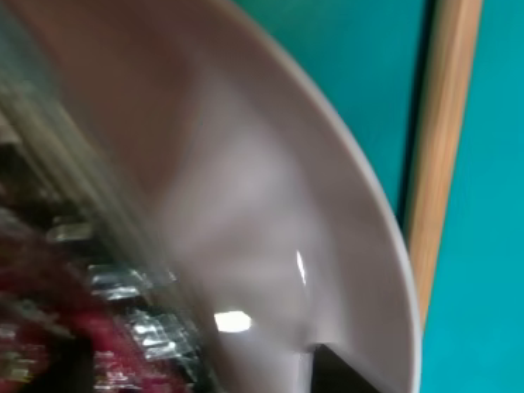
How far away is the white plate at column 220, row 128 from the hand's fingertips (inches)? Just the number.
1.9

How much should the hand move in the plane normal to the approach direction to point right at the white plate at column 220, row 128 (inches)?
right: 0.2, then up: 1.8

